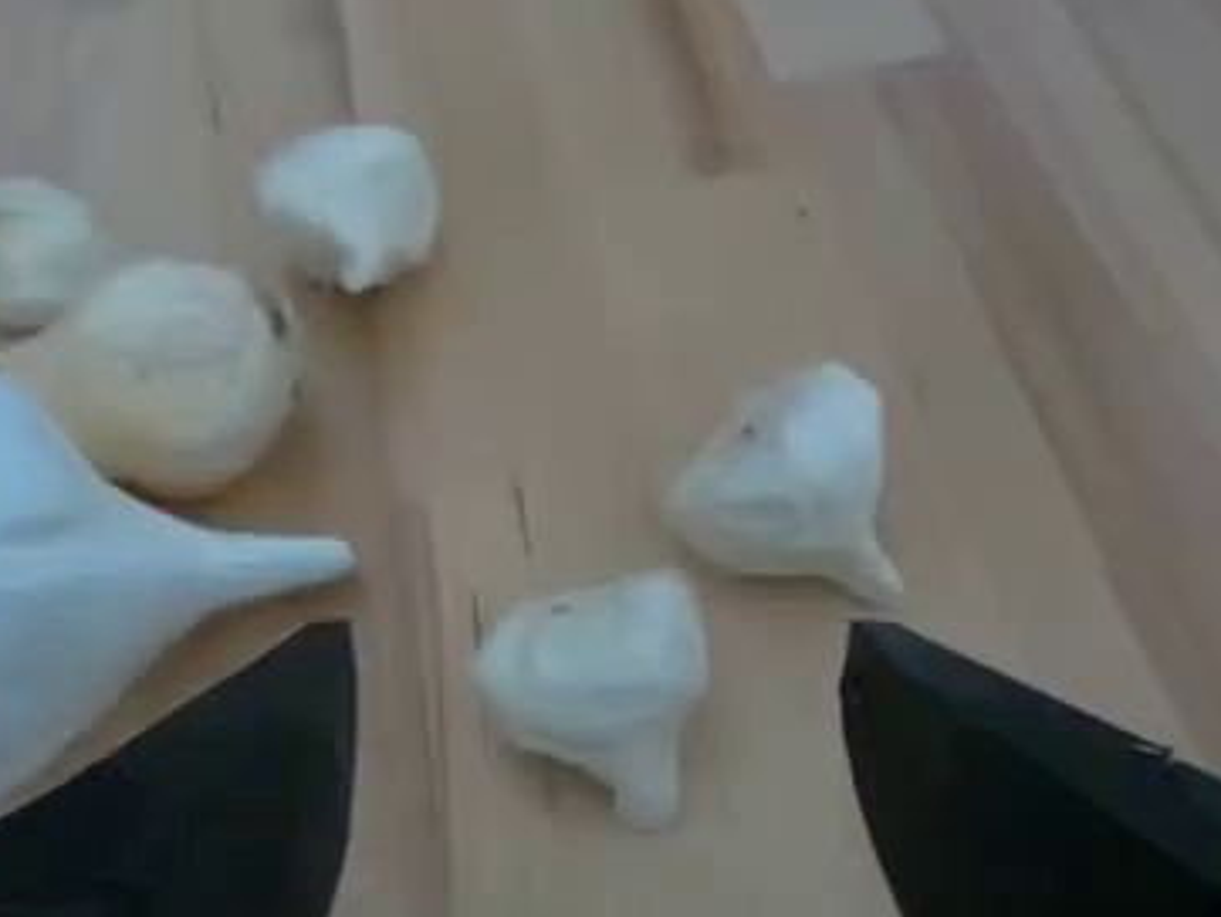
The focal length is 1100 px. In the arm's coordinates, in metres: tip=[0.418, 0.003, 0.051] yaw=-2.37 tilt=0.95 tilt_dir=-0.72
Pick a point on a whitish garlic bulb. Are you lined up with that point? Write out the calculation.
Whitish garlic bulb: at (590, 664)
Spot straight below the gripper: (624, 833)
Error right in the image ≈ -0.003 m
Error up in the image ≈ 0.018 m
Image right, in the arm's axes = (cos(yaw), sin(yaw)) = (cos(-2.37), sin(-2.37)) = (-0.717, -0.697)
Image up, in the arm's axes = (-sin(yaw), cos(yaw)) = (0.697, -0.717)
Move = error right * image right + error up * image up = -0.003 * (-0.717, -0.697) + 0.018 * (0.697, -0.717) = (0.015, -0.011) m
Target = tip + move = (0.418, 0.003) + (0.015, -0.011) = (0.433, -0.008) m
Length of the move = sqrt(0.015^2 + (-0.011)^2) = 0.019 m
Lined up (within 0.02 m)? 0.019 < 0.02, so yes
